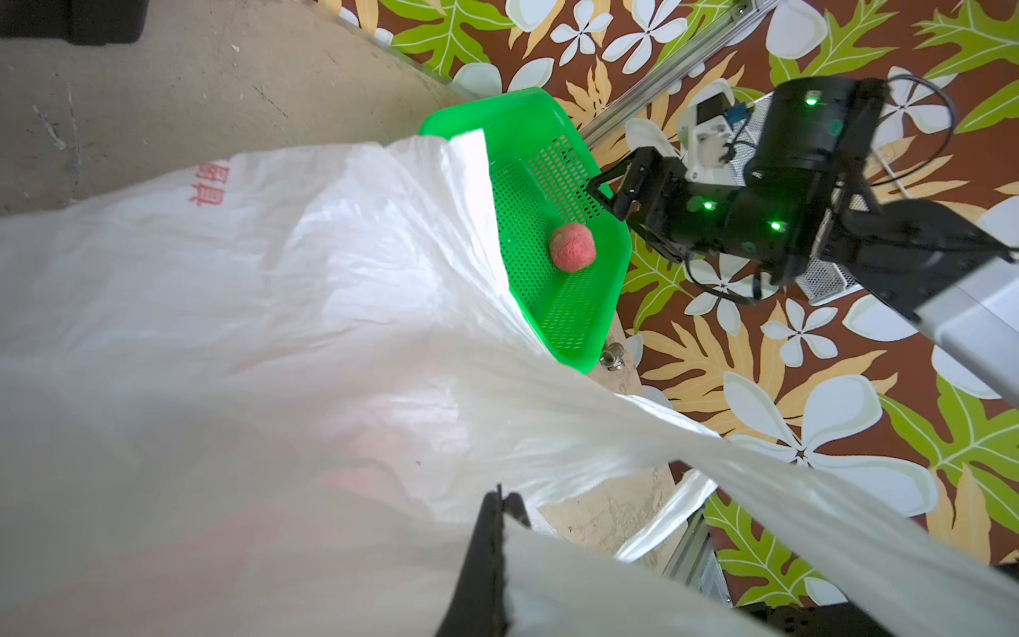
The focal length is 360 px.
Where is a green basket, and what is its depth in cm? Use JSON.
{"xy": [543, 166], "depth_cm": 57.5}
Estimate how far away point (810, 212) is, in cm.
26.5
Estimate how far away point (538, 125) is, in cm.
53.1
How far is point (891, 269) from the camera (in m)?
0.230
